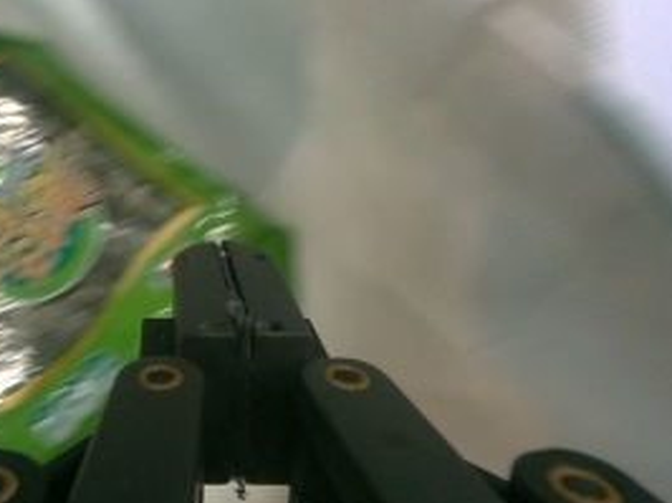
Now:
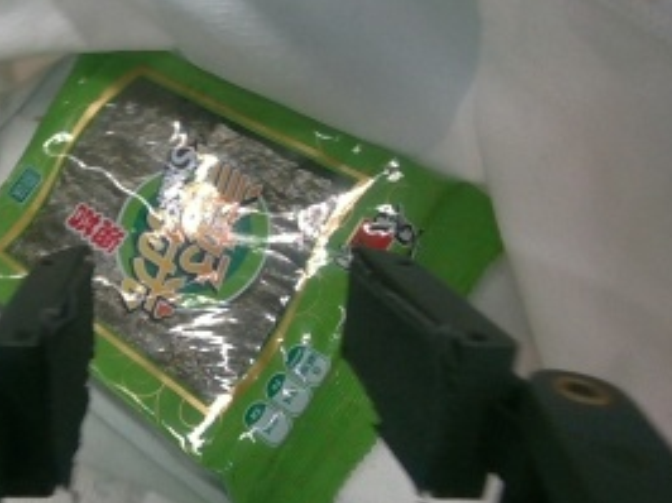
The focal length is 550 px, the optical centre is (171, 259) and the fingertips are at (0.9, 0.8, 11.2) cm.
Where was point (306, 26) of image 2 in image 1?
[164, 55]
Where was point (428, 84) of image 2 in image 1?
[261, 135]
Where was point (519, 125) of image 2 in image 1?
[325, 187]
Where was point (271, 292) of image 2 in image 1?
[88, 298]
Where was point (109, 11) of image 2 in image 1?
out of view
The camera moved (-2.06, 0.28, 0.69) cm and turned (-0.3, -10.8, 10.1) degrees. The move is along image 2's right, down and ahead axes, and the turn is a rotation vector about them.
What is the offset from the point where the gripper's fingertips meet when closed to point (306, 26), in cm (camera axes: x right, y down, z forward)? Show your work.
Same point in image 1: (164, 55)
Lens distortion: small
Without the rotation = (164, 55) rotated by (0.3, 10.8, -10.1) degrees = (232, 45)
Shift in x = 232 - 306 = -74 px
Pixels from centre = 232 - 171 = 61 px
Depth = (focal length * move right - pixels from centre * move ahead) / shift = (550 * (-2.06) - 61 * 0.69) / (-74) = (-1133 - 42.09) / (-74) = -1175.09 / (-74) = 15.9 cm
Right of the camera = (x - centre x) * depth / focal length = (306 - 171) * 15.9 / 550 = 3.9 cm
Down from the camera = (y - centre y) * depth / focal length = (26 - 259) * 15.9 / 550 = -6.7 cm
Offset = (right, down, depth) - fingertips = (3.9, -6.7, 15.9) - (0.9, 0.8, 11.2) = (3.0, -7.5, 4.7) cm
Between the fingers? no
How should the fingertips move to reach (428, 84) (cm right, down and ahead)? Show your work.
Same point in image 1: (261, 135)
Lens distortion: small
Without the rotation = (261, 135) rotated by (0.3, 10.8, -10.1) degrees = (347, 102)
Shift in x = 347 - 428 = -81 px
Pixels from centre = 347 - 171 = 176 px
Depth = (focal length * move right - pixels from centre * move ahead) / shift = (550 * (-2.06) - 176 * 0.69) / (-81) = (-1133 - 121.44) / (-81) = -1254.44 / (-81) = 15.5 cm
Right of the camera = (x - centre x) * depth / focal length = (428 - 171) * 15.5 / 550 = 7.2 cm
Down from the camera = (y - centre y) * depth / focal length = (84 - 259) * 15.5 / 550 = -4.9 cm
Offset = (right, down, depth) - fingertips = (7.2, -4.9, 15.5) - (0.9, 0.8, 11.2) = (6.3, -5.7, 4.3) cm
Between the fingers? no
